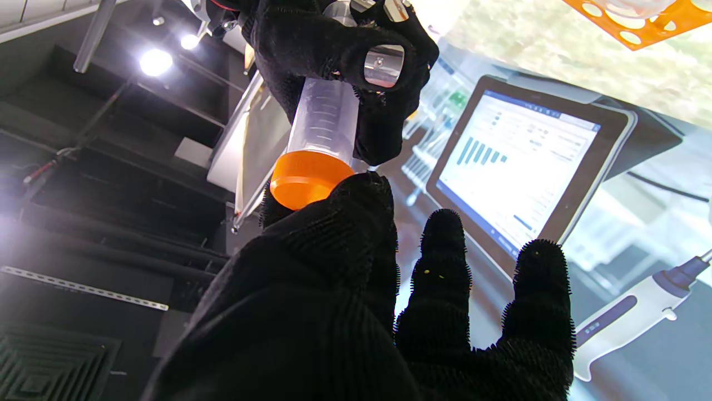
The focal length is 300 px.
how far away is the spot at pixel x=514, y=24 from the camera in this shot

Its depth is about 19.1 inches.

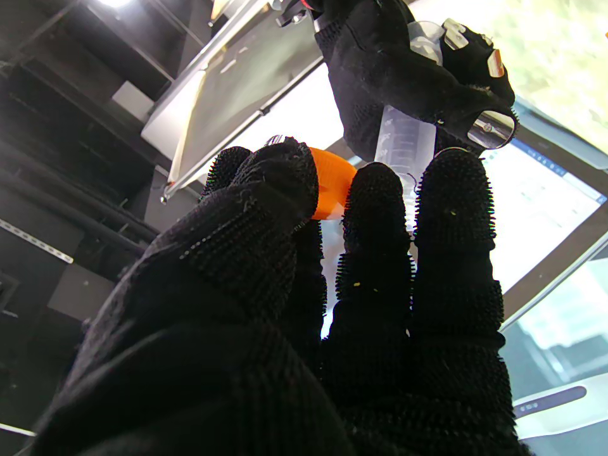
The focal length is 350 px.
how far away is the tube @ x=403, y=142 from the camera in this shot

Its depth is about 6.2 inches.

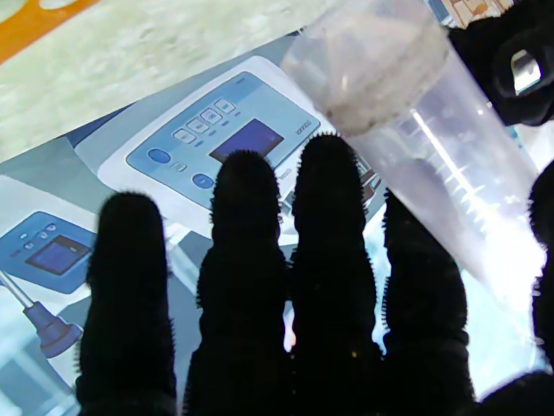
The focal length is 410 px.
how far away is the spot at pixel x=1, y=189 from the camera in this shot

Its depth is about 20.2 inches.

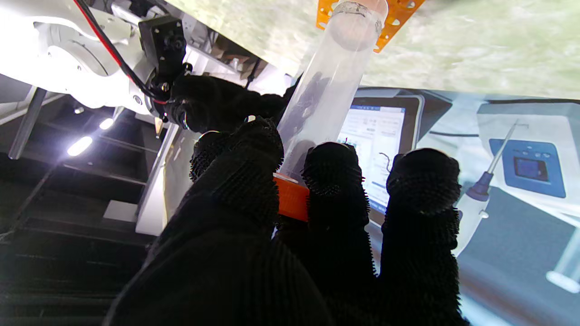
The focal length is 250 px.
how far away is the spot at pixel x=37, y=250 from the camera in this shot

Its depth is about 96.8 inches.

